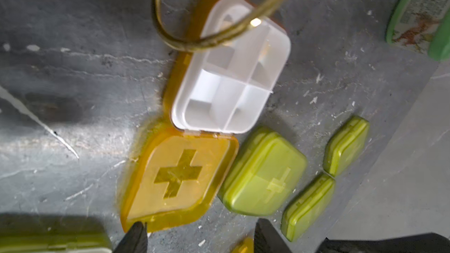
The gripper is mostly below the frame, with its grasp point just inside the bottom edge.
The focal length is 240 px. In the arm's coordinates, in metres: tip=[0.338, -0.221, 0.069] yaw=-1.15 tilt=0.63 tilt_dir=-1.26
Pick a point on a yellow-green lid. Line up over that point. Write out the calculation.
Yellow-green lid: pixel (345, 146)
Spot straight below the gripper: (148, 163)
Offset right in the image ~ 0.253 m
Offset up in the image ~ -0.106 m (measured parallel to the ground, though from here the point appears above the landing spot)
Image right, in the arm's axes = (cos(yaw), sin(yaw)) = (cos(-1.15), sin(-1.15)) = (0.408, -0.913)
Image up, in the arm's axes = (-sin(yaw), cos(yaw)) = (0.913, 0.408)
Move = offset right * image right + offset up * image up = 0.253 * (0.408, -0.913) + (-0.106) * (0.913, 0.408) = (0.006, -0.274) m
New position = tip + move = (0.338, -0.221) + (0.006, -0.274) = (0.344, -0.495) m
Distance to move = sqrt(0.006**2 + (-0.274)**2) = 0.274 m
Lined up already (within 0.02 m)? 0.274 >= 0.02, so no
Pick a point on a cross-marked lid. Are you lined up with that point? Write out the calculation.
Cross-marked lid: pixel (270, 165)
Spot straight below the gripper: (148, 163)
Offset right in the image ~ 0.093 m
Offset up in the image ~ -0.044 m
Image right, in the arm's axes = (cos(yaw), sin(yaw)) = (cos(-1.15), sin(-1.15)) = (0.408, -0.913)
Image up, in the arm's axes = (-sin(yaw), cos(yaw)) = (0.913, 0.408)
Move = offset right * image right + offset up * image up = 0.093 * (0.408, -0.913) + (-0.044) * (0.913, 0.408) = (-0.002, -0.103) m
New position = tip + move = (0.338, -0.221) + (-0.002, -0.103) = (0.336, -0.324) m
Distance to move = sqrt((-0.002)**2 + (-0.103)**2) = 0.103 m
Lined up (within 0.02 m)? 0.103 >= 0.02, so no
